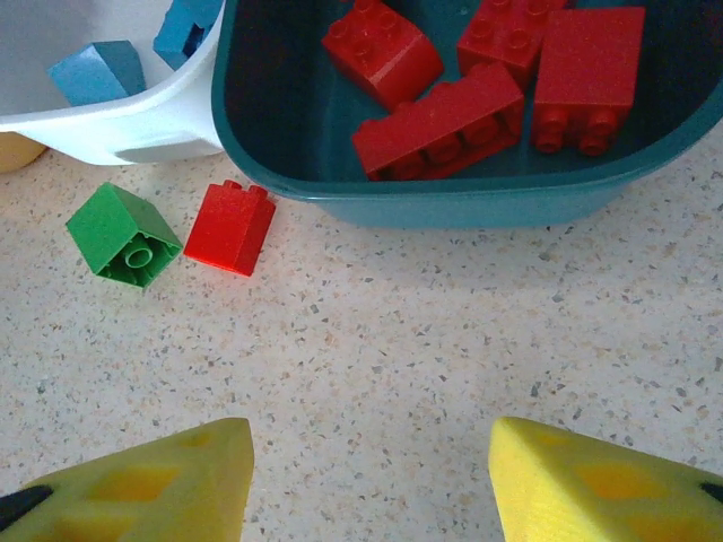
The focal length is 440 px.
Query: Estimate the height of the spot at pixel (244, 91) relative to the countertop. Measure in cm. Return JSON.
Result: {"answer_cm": 5.9}
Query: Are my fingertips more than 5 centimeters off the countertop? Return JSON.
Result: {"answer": true}
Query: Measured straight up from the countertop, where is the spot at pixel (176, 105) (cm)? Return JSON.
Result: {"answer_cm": 5.5}
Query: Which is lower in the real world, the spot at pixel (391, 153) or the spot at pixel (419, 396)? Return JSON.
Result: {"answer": "spot at pixel (419, 396)"}
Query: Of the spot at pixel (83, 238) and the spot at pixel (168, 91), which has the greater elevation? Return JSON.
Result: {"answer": "spot at pixel (168, 91)"}
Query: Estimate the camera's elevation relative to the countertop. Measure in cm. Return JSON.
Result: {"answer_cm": 18.4}
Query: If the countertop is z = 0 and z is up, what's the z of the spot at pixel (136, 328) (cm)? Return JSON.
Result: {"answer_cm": 0.0}
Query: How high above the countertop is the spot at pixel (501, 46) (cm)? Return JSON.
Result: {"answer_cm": 2.5}
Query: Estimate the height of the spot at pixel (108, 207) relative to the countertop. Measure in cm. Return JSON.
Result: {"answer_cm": 3.1}
